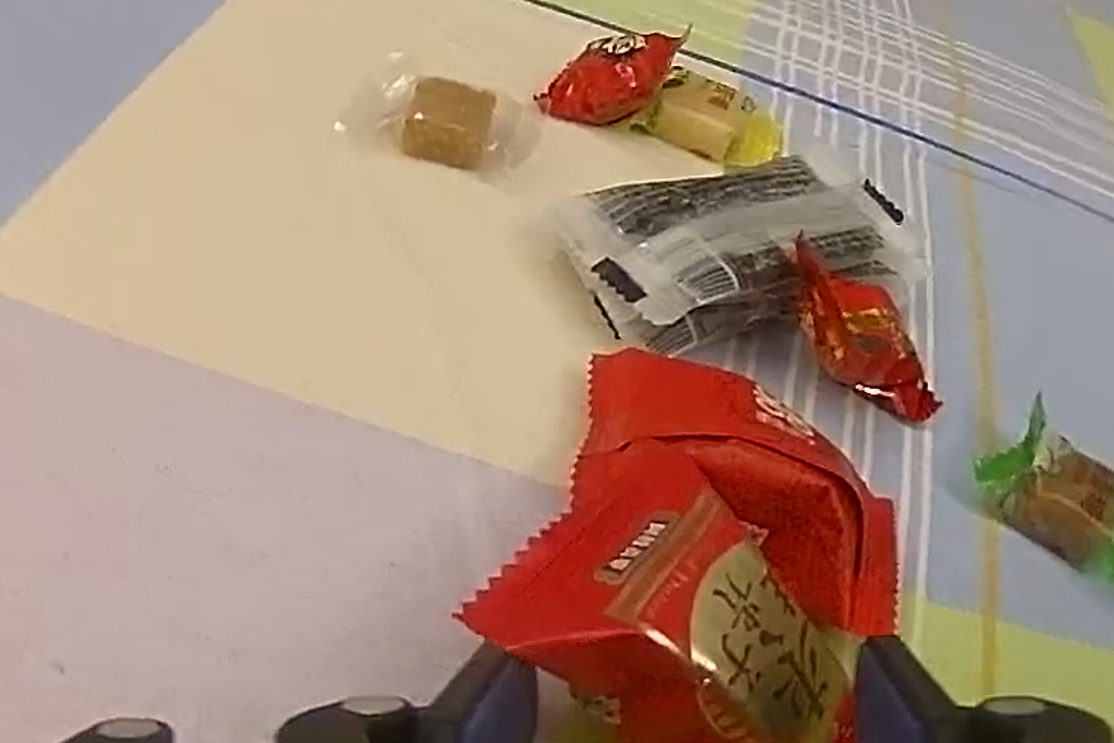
If a cursor that belongs on the green-wrapped candy at (1071,493) sat on the big red snack packet at (716,607) instead, which way would it be off, right or left? -> Left.
If you rotated the image a full 360 degrees, which side of the green-wrapped candy at (1071,493) would the small red candy at (862,336) be on, right or left? -> Left.
If the two objects were actually the same size, which would look smaller in the image, the green-wrapped candy at (1071,493) or the big red snack packet at (716,607)? -> The green-wrapped candy.
Rebuilding this photo as paper cutout layers, should the small red candy at (862,336) be placed in front of the big red snack packet at (716,607)? -> No.
